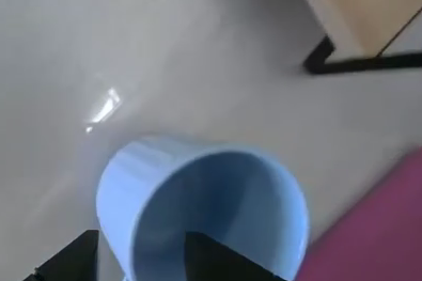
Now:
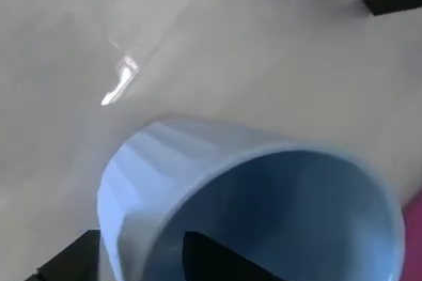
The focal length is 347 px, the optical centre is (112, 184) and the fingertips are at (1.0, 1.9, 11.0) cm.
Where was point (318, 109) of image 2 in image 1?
[269, 142]
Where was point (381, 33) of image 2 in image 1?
[321, 90]
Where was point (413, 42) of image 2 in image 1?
[343, 99]
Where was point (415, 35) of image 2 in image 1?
[344, 95]
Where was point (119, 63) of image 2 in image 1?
[103, 95]
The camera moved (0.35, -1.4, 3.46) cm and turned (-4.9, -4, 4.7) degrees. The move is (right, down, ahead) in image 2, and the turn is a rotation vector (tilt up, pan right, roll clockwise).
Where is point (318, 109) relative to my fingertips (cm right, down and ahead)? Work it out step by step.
Same point in image 1: (269, 142)
Lens distortion: small, but there's too little parallax to triangulate reliably
Depth ≈ 21.4 cm
Right of the camera ≈ 12.9 cm
Down from the camera ≈ -4.7 cm
Offset = (right, down, depth) - fingertips = (12.9, -4.7, 21.4) - (1.0, 1.9, 11.0) = (11.9, -6.6, 10.4) cm
If I closed now, would that point be between the fingertips? no
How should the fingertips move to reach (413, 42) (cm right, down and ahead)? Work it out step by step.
Same point in image 1: (343, 99)
Lens distortion: small
Corrected for the turn = (343, 99) rotated by (4.9, 4, -4.7) degrees = (377, 40)
Shift in x = 377 - 413 = -36 px
Pixels from centre = 377 - 112 = 265 px
Depth = (focal length · move right - pixels from centre · move ahead) / shift = (347 · 0.35 - 265 · 3.46) / (-36) = (121.45 - 916.9) / (-36) = -795.45 / (-36) = 22.1 cm
Right of the camera ≈ 19.5 cm
Down from the camera ≈ -9.2 cm
Offset = (right, down, depth) - fingertips = (19.5, -9.2, 22.1) - (1.0, 1.9, 11.0) = (18.5, -11.1, 11.1) cm
If I closed now, would that point be between the fingertips? no
